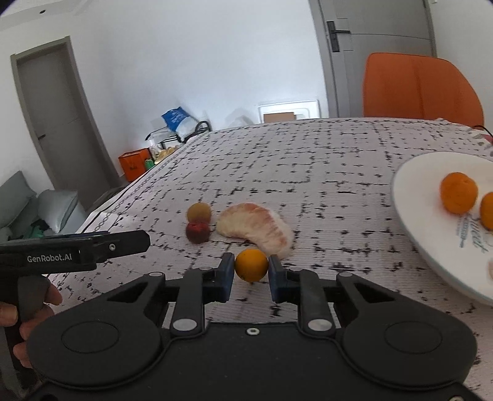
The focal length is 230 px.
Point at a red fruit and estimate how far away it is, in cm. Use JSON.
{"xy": [197, 231], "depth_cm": 22.2}
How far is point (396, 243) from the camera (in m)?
0.166
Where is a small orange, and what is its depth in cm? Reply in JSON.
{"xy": [250, 263], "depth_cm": 12.4}
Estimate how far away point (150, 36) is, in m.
1.485
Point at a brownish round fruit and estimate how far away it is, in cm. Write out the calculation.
Position in the image: (199, 212)
Edge pixels: (187, 211), (211, 213)
Span in the image = √((211 − 187)² + (213 − 211)²) = 24 px
Real span ≈ 2.7 cm
Distance from the camera = focal length × real span / span in the image = 230 × 2.7 / 24 = 25.9 cm
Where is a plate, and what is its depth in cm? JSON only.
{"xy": [442, 231], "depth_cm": 15.2}
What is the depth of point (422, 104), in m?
0.551
